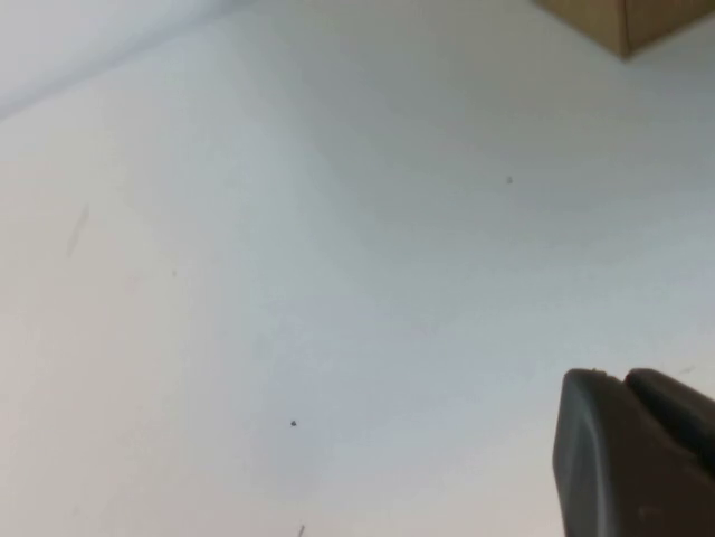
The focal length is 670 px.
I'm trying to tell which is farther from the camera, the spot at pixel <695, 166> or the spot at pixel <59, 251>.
That's the spot at pixel <59, 251>.
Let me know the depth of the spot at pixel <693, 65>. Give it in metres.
Estimated at 0.371 m.
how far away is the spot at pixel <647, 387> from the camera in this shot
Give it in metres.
It's about 0.106 m away.
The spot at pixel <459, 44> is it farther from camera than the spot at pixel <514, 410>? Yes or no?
yes
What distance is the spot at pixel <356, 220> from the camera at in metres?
Maybe 0.377 m.
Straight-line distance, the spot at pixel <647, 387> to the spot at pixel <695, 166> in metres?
Somewhere around 0.252 m.
